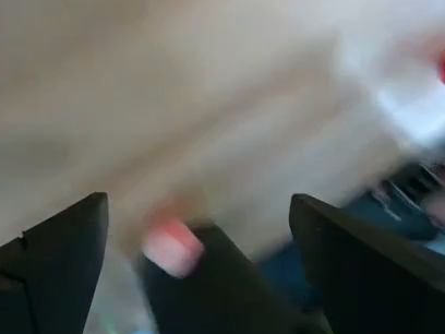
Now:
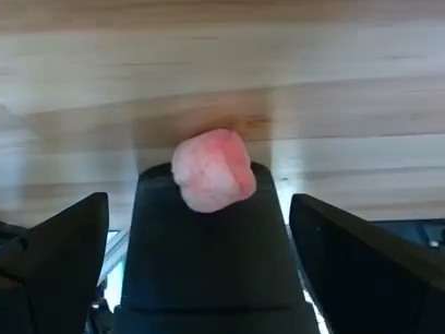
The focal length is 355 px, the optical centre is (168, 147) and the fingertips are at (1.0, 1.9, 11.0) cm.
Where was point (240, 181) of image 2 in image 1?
[189, 246]
